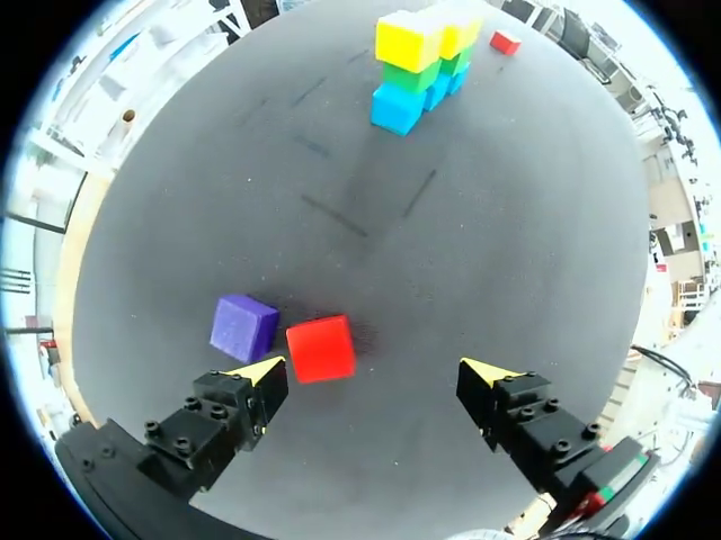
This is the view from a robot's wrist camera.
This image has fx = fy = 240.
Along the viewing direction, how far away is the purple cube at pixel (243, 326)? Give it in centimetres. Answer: 11.1 cm
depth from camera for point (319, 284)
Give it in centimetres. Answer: 14.4 cm
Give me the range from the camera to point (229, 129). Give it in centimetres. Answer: 15.3 cm
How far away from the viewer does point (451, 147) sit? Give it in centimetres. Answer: 15.6 cm
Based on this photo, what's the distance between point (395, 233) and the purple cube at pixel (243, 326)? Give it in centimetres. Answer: 10.6 cm
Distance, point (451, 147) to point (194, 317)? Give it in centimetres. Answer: 23.3 cm
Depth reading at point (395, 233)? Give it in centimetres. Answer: 14.9 cm
